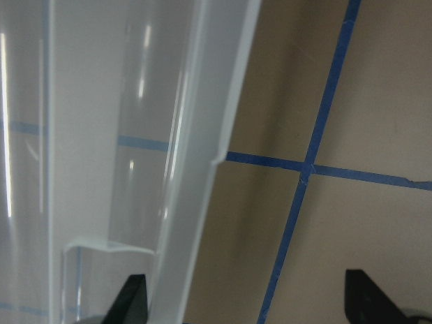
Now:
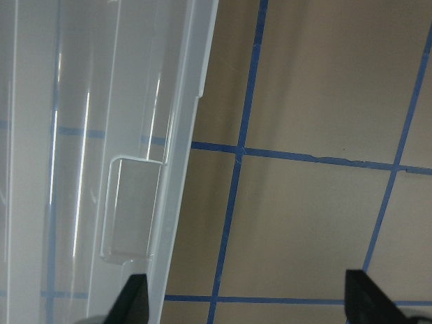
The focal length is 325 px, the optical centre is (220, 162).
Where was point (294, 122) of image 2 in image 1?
[389, 134]
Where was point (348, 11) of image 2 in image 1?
out of view
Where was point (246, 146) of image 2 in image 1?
[316, 163]
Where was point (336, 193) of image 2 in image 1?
out of view
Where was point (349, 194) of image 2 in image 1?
out of view
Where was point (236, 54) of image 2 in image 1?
[317, 35]
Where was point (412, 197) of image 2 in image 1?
out of view
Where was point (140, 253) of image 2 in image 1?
[172, 280]
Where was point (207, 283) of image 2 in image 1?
[251, 317]
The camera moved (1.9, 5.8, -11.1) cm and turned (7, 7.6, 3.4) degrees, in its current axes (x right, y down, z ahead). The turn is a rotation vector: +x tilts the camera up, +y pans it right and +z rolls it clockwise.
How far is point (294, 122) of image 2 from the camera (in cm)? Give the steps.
Same point in image 1: (389, 134)
Lens distortion: small
Corrected for the turn = (389, 134) rotated by (-7, -7.6, -3.4) degrees = (336, 166)
Parallax in y = 166 - 122 = 44 px
Pixels from centre = 166 - 162 = 4 px
Depth = (focal length × move down - pixels from centre × move ahead) / parallax = (325 × 5.8 - 4 × (-11.1)) / 44 = (1885 - (-44.4)) / 44 = 1929.4 / 44 = 43.9 cm
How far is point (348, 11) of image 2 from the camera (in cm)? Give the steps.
Same point in image 1: out of view, so can't triangulate
Depth ≈ 41.2 cm
